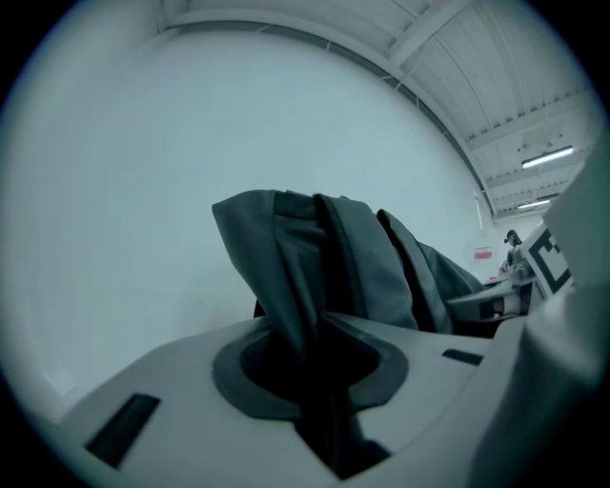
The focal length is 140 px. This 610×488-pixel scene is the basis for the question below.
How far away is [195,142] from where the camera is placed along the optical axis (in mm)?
305

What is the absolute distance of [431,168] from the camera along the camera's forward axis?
0.779 meters

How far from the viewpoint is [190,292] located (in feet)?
0.895

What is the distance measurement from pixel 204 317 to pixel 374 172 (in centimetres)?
74.6

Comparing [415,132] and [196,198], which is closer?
[196,198]

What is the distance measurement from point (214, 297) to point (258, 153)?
40.3 centimetres

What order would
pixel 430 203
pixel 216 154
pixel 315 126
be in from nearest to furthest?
pixel 216 154 → pixel 315 126 → pixel 430 203

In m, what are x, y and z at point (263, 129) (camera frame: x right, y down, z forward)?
(-0.133, -0.370, 0.380)

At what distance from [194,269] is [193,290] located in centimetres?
4.9

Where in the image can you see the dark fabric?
(305, 276)

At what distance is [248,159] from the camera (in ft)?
1.169

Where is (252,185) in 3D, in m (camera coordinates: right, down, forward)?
(-0.141, -0.156, 0.354)

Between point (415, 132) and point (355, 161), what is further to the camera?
point (415, 132)

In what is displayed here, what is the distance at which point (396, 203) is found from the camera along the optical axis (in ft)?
1.793

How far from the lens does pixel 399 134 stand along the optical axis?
0.685 metres

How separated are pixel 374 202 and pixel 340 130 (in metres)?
0.336

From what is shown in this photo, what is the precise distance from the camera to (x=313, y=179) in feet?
1.373

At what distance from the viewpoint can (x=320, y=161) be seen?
438mm
